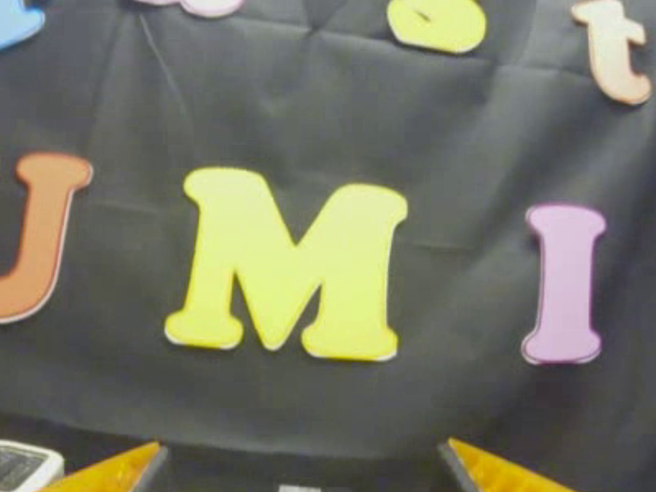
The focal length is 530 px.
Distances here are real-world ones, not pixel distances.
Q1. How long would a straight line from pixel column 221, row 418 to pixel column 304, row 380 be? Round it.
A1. The straight-line distance between pixel column 221, row 418 and pixel column 304, row 380 is 0.14 m.

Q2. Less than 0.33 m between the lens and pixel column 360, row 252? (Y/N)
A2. N

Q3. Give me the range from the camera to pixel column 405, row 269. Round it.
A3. Pixel column 405, row 269 sits 0.79 m from the camera.

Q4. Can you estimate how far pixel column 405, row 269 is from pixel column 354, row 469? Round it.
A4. distance from pixel column 354, row 469 to pixel column 405, row 269 is roughly 0.36 m

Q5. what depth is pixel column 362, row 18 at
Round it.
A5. The camera is separated from pixel column 362, row 18 by 0.84 m.

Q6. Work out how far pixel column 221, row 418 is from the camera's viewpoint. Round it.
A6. The camera sees pixel column 221, row 418 at a depth of 0.71 m.

